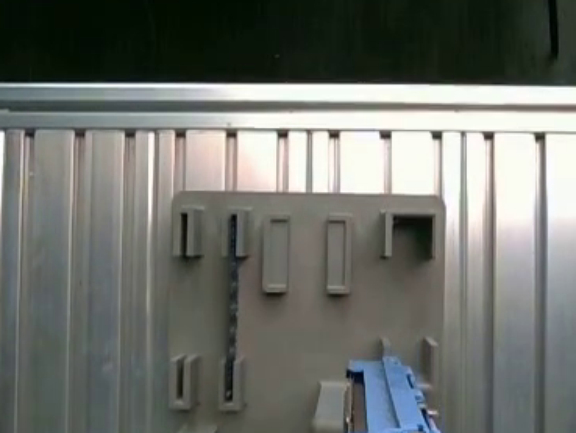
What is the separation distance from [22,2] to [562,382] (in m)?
1.332

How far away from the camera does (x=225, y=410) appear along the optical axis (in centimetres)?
43.9

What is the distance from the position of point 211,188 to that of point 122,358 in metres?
0.146

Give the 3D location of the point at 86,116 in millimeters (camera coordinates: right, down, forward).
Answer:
(-153, -76, 493)

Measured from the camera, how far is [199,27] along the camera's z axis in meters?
1.316

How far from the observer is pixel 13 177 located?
0.498 metres

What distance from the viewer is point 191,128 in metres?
0.485

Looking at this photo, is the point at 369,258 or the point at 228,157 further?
the point at 228,157

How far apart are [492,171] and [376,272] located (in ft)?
0.388

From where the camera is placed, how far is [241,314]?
462 mm

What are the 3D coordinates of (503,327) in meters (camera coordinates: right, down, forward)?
(0.163, 0.084, 0.451)

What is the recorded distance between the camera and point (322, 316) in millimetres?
454

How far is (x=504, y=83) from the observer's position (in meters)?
1.218

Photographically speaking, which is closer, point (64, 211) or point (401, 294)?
point (401, 294)

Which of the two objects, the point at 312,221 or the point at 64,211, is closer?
the point at 312,221

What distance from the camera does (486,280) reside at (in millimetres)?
454

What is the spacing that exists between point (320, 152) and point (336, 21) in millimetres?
878
